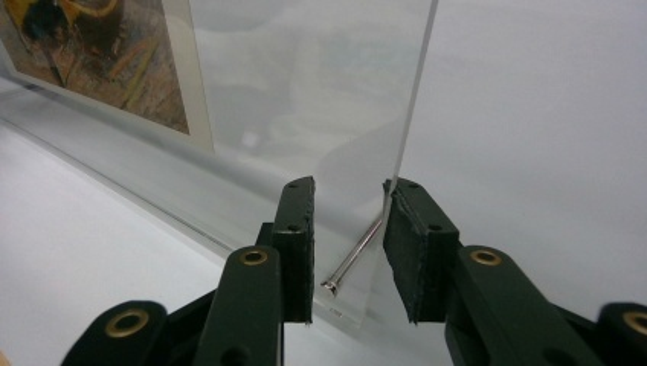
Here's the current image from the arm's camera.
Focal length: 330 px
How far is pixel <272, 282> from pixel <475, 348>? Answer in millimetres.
41 mm
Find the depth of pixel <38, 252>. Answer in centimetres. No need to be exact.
18 cm
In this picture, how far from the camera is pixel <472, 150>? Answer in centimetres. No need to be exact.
19 cm
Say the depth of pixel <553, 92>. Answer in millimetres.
205 mm
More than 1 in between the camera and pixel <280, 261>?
yep
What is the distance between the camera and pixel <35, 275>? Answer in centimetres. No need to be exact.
18 cm
